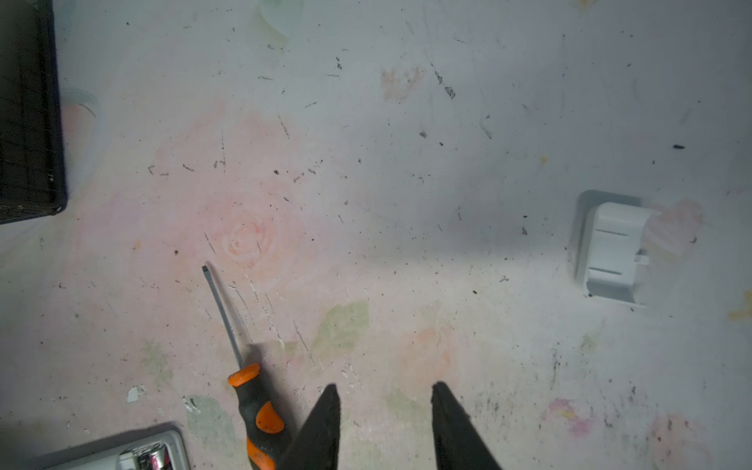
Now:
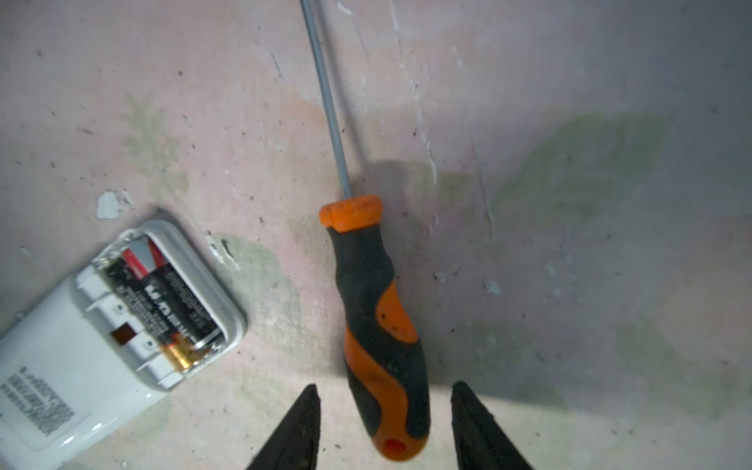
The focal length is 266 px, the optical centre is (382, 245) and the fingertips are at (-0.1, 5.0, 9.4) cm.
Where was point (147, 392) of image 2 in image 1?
out of view
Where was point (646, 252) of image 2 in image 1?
[382, 357]
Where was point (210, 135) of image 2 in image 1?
[182, 349]
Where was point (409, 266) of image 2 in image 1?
[281, 390]
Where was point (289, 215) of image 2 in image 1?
[221, 378]
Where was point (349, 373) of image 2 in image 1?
[250, 460]
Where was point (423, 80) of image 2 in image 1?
[268, 307]
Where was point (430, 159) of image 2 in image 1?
[278, 338]
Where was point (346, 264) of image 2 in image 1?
[241, 401]
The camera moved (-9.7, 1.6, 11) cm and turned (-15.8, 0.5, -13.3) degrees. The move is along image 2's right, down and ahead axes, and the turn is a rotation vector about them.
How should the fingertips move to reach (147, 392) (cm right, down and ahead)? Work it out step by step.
In image 1: out of view, so can't triangulate
Depth ≈ 9.9 cm
Right of the camera ≈ -8.8 cm
Down from the camera ≈ 5.1 cm
From the fingertips = (right, down, depth) - fingertips = (-8.8, 5.1, 9.9) - (-0.1, 5.0, 9.4) = (-8.7, 0.1, 0.5) cm
Is that point where the fingertips would close? no
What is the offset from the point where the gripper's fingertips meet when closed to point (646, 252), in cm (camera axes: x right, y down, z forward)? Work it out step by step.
In image 1: (382, 357)
Lens distortion: small
With the camera's turn undone = (382, 357) rotated by (15.8, -0.5, 13.3) degrees = (364, 275)
Shift in x = 364 - 646 = -282 px
Pixels from centre = 364 - 382 = -18 px
Depth = (focal length × move right - pixels from centre × move ahead) / shift = (266 × (-9.7) - (-18) × 11) / (-282) = (-2580.2 - (-198)) / (-282) = -2382.2 / (-282) = 8.4 cm
Right of the camera = (x - centre x) × depth / focal length = (646 - 382) × 8.4 / 266 = 8.3 cm
Down from the camera = (y - centre y) × depth / focal length = (252 - 245) × 8.4 / 266 = 0.2 cm
From the fingertips = (right, down, depth) - fingertips = (8.3, 0.2, 8.4) - (-0.1, 5.0, 9.4) = (8.4, -4.8, -1.0) cm
Is that point where the fingertips would close? no
